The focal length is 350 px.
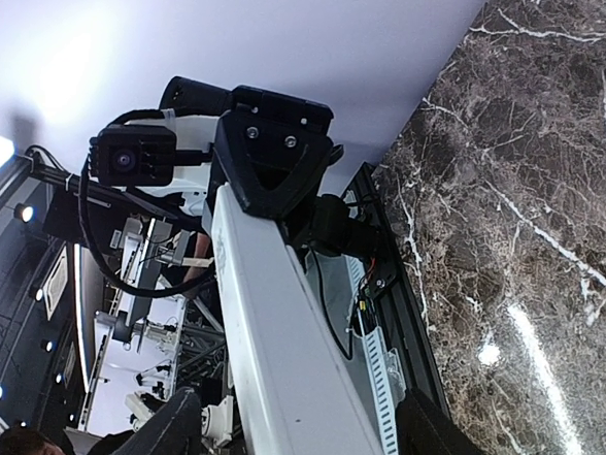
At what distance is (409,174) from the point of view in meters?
0.576

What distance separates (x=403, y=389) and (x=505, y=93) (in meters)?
0.422

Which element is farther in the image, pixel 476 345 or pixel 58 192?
pixel 58 192

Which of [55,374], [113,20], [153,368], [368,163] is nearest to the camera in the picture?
[113,20]

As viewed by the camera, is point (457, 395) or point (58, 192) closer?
point (457, 395)

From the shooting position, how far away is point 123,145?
18.6 cm

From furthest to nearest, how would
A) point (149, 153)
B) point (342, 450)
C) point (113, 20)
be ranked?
point (113, 20)
point (149, 153)
point (342, 450)

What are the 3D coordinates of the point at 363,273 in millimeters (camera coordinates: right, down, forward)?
(105, 81, 606)

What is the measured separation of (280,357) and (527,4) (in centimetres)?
57.6

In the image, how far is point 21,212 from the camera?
278.2cm

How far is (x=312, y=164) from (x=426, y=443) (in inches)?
5.54

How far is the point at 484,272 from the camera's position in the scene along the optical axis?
1.217 feet

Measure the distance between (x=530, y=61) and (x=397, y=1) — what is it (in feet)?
0.865

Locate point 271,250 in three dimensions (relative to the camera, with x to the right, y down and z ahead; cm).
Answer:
(-1.1, 0.8, 12.5)

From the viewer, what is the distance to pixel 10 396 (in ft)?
10.654

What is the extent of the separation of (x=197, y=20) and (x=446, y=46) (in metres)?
0.451

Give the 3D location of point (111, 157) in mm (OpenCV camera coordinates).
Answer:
(-114, -42, 187)

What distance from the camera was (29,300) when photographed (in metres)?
3.862

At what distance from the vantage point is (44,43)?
1.631 ft

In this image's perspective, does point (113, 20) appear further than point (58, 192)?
No

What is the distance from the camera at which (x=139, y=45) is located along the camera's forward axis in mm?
537

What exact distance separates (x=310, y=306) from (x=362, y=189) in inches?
25.00

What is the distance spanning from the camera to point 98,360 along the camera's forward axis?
2943 mm
